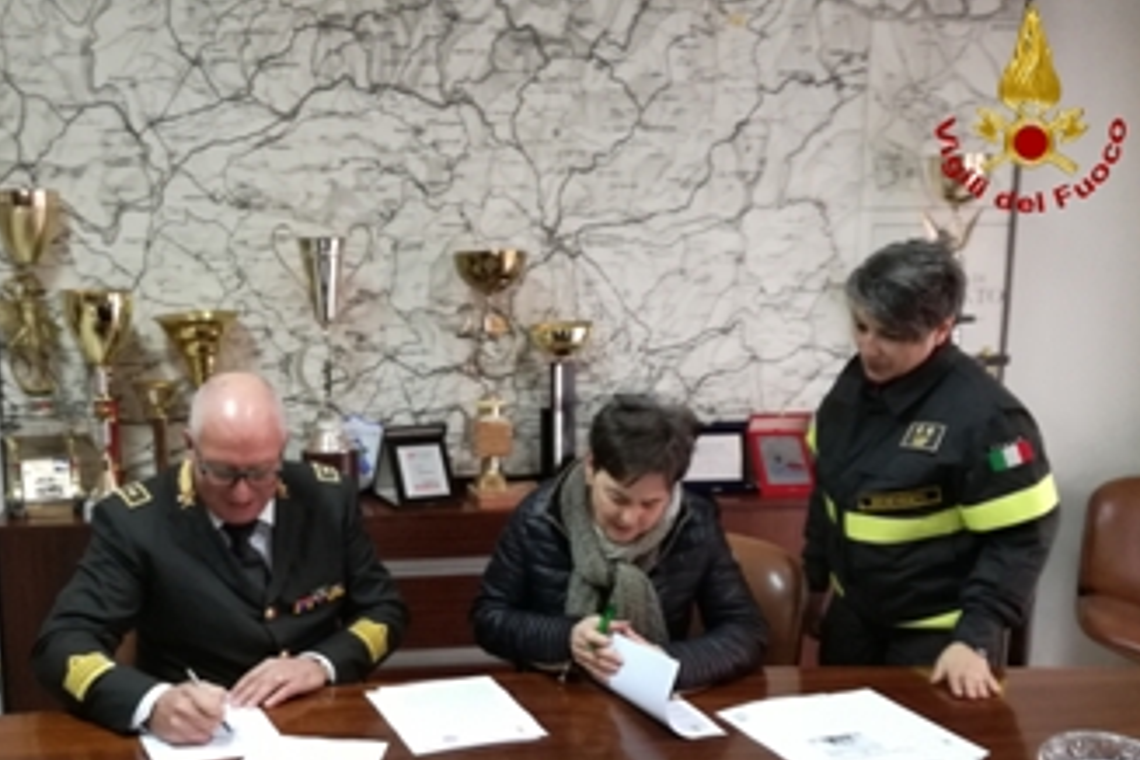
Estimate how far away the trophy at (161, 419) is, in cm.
306.4
